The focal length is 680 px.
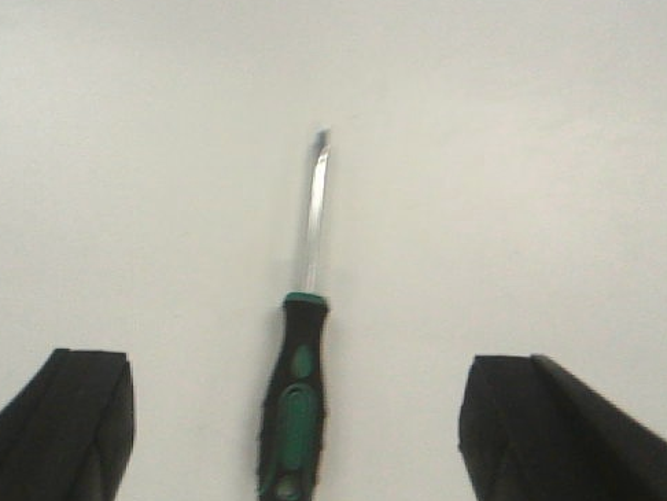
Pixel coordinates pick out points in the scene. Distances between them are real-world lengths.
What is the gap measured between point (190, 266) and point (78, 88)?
133 mm

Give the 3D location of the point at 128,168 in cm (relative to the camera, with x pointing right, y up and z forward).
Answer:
(-12.1, 4.9, 39.4)

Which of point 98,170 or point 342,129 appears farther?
point 342,129

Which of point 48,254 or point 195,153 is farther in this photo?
point 195,153

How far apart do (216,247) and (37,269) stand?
9.7 centimetres

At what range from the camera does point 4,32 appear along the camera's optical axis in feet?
1.344

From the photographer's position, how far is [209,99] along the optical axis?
16.43 inches

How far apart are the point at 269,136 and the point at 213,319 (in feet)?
0.391

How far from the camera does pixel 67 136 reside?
1.295 feet

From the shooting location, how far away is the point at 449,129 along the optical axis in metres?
0.438

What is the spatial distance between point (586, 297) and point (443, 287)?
8.8 centimetres

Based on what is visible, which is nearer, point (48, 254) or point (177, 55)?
point (48, 254)

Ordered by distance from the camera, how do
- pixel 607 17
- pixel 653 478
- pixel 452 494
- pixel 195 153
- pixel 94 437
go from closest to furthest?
pixel 653 478 → pixel 94 437 → pixel 452 494 → pixel 195 153 → pixel 607 17

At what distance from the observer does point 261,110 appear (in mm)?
421

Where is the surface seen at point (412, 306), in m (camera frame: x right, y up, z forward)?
(0.045, -0.032, 0.396)

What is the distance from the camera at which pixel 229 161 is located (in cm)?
40.6

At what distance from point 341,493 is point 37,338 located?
0.178 meters

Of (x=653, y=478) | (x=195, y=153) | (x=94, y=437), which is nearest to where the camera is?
(x=653, y=478)

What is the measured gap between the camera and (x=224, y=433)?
358 millimetres

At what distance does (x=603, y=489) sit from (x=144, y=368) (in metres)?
0.304

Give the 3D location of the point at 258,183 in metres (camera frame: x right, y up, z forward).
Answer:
(-0.045, 0.040, 0.405)

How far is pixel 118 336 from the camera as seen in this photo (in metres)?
0.364

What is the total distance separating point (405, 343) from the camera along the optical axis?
15.28 inches
